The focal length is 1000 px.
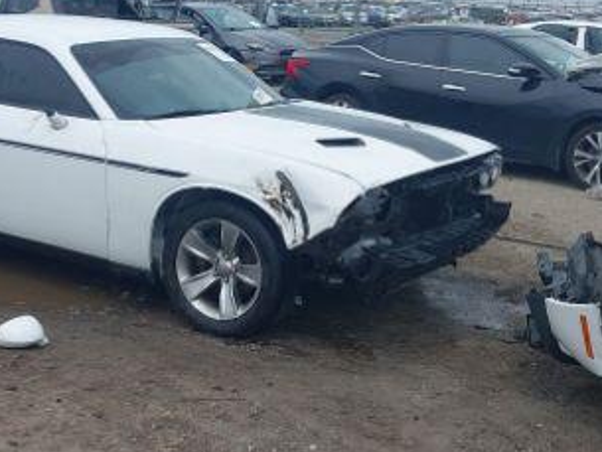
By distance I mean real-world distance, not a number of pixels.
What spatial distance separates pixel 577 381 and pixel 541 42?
20.3ft

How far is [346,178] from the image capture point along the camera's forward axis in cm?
481

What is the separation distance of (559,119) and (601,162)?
550 mm

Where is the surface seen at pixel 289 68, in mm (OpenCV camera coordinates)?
(-133, -1739, 11034)

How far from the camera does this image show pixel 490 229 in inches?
231

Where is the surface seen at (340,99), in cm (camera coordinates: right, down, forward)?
(41, -135, 1073)

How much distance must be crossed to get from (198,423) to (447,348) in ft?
5.43

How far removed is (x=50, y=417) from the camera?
416 cm

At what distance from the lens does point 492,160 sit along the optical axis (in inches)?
236

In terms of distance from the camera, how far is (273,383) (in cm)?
464

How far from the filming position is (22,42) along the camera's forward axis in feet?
19.0

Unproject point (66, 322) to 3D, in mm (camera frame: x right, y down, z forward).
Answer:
(-1262, 520, 5326)

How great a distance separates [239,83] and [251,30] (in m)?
11.3

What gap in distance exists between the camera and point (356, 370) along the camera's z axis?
492 centimetres

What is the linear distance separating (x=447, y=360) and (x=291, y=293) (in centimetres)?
87

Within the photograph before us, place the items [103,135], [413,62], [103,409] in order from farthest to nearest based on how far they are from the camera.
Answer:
[413,62] → [103,135] → [103,409]

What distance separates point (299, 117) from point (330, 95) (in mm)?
4952

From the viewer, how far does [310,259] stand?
4875mm

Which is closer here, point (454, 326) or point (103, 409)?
point (103, 409)

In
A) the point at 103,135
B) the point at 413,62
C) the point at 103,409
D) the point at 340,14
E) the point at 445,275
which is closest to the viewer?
the point at 103,409

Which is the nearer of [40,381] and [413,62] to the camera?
[40,381]

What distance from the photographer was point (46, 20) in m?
6.28

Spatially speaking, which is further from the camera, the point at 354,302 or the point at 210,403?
the point at 354,302
